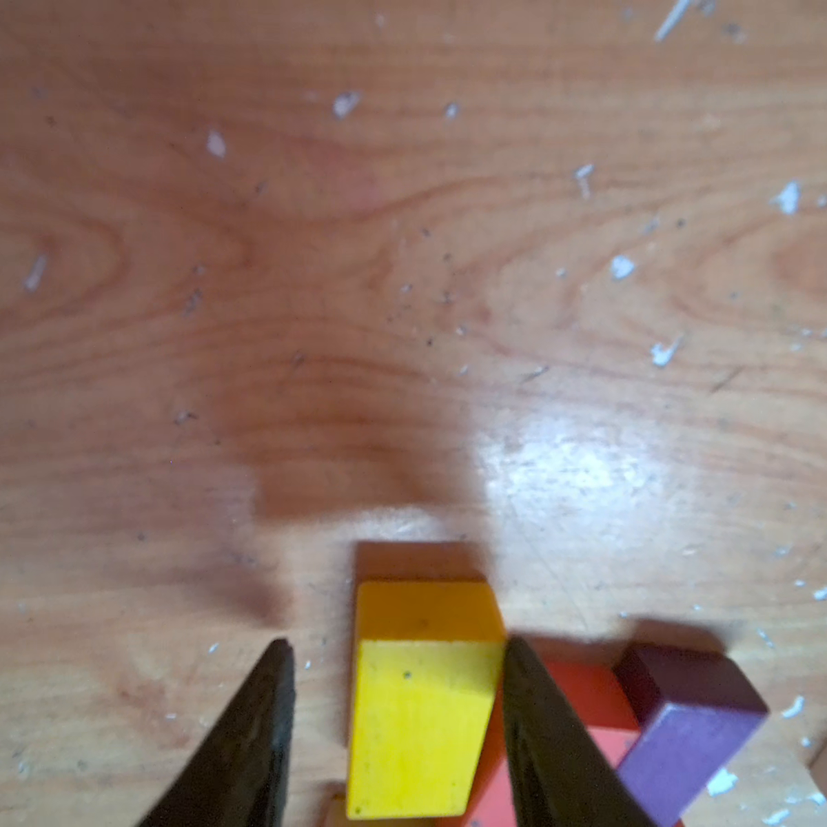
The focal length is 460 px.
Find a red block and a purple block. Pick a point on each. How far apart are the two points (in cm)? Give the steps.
Red block: at (586, 696), depth: about 10.9 cm
Purple block: at (689, 729), depth: about 10.6 cm
Offset in the image plane: about 2.3 cm
Depth offset = 10.9 - 10.6 = 0.3 cm
Distance = sqrt(offset in the image plane^2 + depth offset^2) = sqrt(2.3^2 + 0.3^2) = 2.3 cm
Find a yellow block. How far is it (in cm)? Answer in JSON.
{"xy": [415, 729], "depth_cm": 9.7}
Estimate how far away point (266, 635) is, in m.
0.104
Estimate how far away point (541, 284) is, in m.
0.076
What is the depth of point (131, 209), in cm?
6.7
